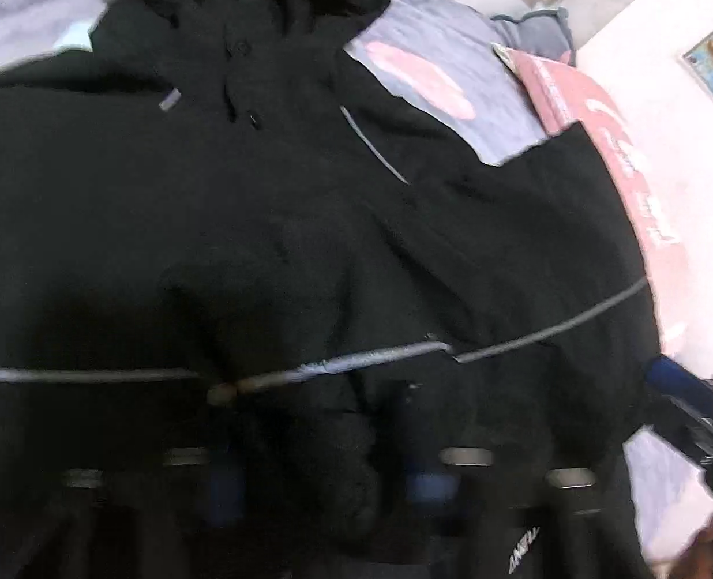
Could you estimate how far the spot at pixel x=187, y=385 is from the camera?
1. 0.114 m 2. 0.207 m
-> 1
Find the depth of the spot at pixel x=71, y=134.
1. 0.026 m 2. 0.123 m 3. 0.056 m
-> 2
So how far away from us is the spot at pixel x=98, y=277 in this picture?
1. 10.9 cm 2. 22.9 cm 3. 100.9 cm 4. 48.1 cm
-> 1
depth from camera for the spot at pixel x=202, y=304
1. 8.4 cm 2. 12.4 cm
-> 2
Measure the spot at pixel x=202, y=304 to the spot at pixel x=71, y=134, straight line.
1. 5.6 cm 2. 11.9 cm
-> 2
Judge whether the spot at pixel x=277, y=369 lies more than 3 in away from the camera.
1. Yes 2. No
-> 1
